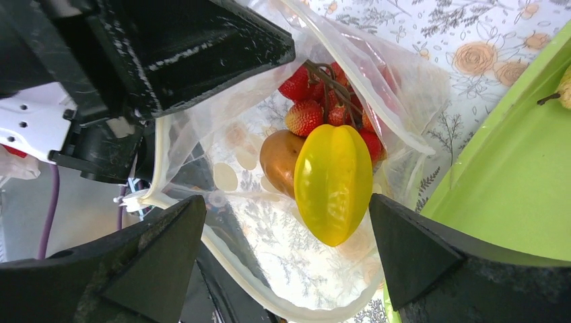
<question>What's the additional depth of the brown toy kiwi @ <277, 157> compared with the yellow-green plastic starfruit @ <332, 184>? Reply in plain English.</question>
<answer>Compared with the yellow-green plastic starfruit @ <332, 184>, the brown toy kiwi @ <277, 157> is farther from the lens by 5.2 centimeters.</answer>
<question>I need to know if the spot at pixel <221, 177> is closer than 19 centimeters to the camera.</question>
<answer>No.</answer>
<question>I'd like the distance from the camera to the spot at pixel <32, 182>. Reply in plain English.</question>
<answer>From the look of it, the spot at pixel <32, 182> is 58.7 centimeters from the camera.</answer>
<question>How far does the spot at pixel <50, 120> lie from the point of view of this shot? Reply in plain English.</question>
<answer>From the look of it, the spot at pixel <50, 120> is 30.3 centimeters from the camera.</answer>
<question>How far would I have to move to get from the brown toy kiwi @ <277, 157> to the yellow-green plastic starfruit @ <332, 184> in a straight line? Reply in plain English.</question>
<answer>distance from the brown toy kiwi @ <277, 157> to the yellow-green plastic starfruit @ <332, 184> is roughly 7.1 centimeters</answer>
